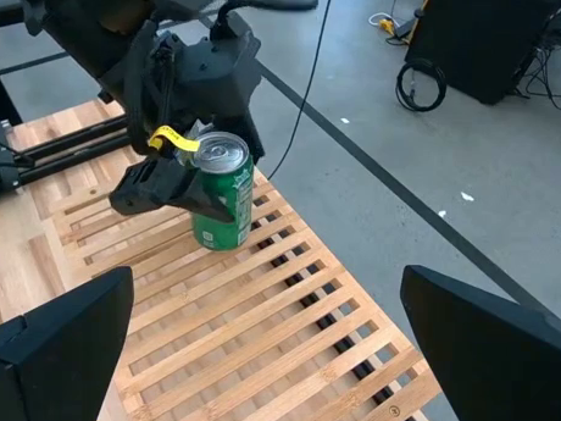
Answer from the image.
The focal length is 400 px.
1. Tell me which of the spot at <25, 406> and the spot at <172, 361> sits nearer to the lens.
the spot at <25, 406>
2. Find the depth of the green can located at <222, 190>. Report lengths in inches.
13.9 inches
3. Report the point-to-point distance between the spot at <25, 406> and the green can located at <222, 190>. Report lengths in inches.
11.8 inches
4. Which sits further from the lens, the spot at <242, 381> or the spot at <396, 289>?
the spot at <396, 289>
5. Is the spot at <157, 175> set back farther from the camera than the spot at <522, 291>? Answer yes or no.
no
